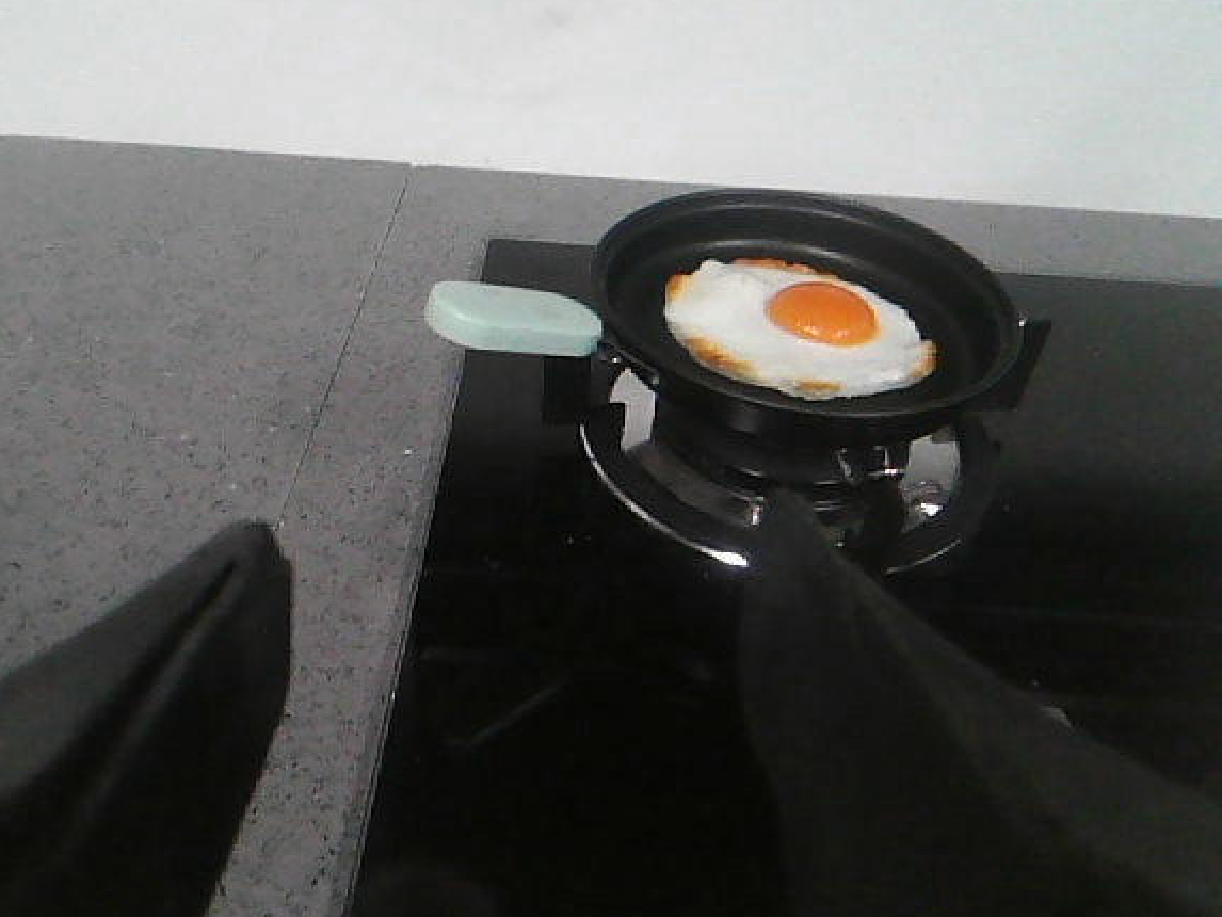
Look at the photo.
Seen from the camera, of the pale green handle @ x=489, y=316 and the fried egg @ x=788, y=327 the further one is the fried egg.
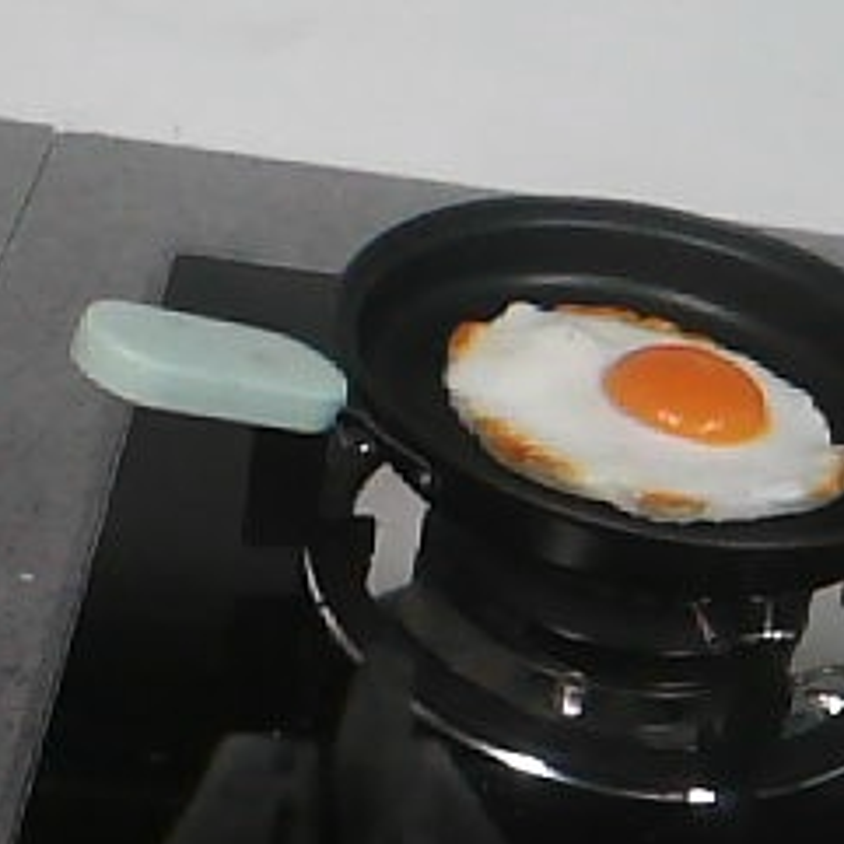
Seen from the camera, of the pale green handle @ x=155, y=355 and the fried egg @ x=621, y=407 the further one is the fried egg.
